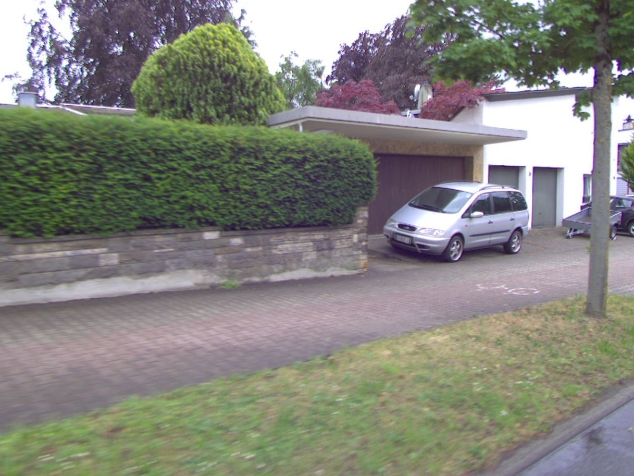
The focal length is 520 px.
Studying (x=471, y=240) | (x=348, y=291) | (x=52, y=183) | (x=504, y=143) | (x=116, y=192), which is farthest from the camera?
(x=504, y=143)

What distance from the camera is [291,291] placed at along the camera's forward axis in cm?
759

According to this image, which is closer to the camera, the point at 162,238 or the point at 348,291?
the point at 162,238

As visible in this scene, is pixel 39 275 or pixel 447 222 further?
pixel 447 222

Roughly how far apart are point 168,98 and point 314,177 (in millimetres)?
4770

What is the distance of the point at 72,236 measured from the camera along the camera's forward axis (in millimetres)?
6439

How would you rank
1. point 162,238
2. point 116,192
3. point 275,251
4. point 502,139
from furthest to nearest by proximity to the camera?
point 502,139 → point 275,251 → point 162,238 → point 116,192

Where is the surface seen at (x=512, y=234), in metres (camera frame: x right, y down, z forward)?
(5.15, -0.10, 13.94)

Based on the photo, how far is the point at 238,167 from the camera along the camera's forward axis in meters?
7.94

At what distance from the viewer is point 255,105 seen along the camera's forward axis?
40.3 feet

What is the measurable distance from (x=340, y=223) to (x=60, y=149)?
497cm

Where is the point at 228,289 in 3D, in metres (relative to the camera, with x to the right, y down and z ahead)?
(-1.32, 0.72, 7.65)

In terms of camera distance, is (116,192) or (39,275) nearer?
(39,275)

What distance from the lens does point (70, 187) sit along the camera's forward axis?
629 centimetres

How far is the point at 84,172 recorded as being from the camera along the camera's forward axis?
638cm

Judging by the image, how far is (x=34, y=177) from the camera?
19.7 ft

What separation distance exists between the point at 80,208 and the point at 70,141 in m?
0.82

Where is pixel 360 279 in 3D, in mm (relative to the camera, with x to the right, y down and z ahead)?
(751, 692, 9071)

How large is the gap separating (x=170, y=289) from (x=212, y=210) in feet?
4.18

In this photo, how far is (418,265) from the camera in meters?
11.1

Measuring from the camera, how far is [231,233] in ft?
26.3

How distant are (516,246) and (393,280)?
21.2 feet

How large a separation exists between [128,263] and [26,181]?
164 centimetres
